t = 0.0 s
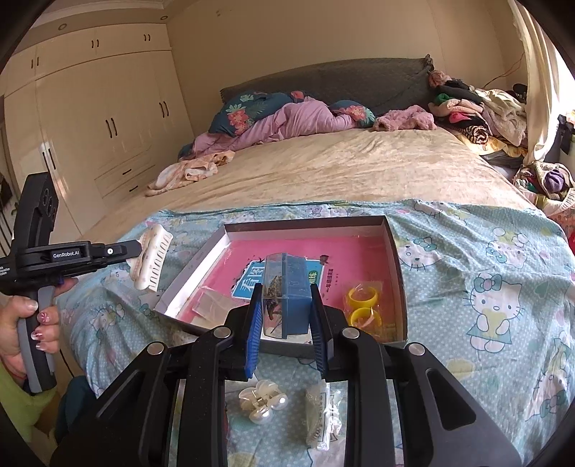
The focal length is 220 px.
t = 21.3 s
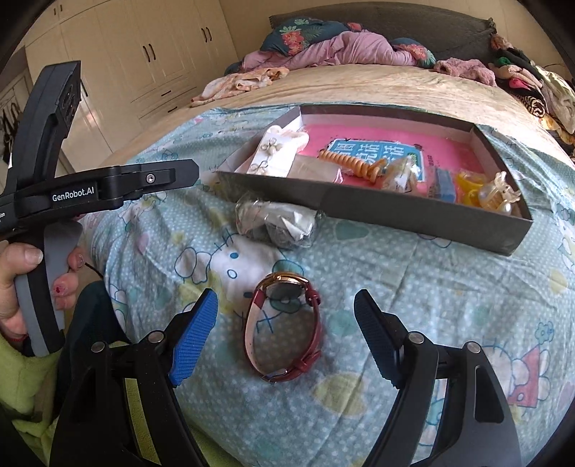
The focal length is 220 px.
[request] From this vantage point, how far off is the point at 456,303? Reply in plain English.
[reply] Relative to the camera, the point at 456,303 sits at a depth of 11.5 centimeters.
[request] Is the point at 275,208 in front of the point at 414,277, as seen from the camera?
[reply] no
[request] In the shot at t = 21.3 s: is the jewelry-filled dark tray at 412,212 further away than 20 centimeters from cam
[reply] no
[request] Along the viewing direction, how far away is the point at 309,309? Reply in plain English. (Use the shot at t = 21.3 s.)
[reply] The distance between the lens and the point at 309,309 is 14.4 centimeters.
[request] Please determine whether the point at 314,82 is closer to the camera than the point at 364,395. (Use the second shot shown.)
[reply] no
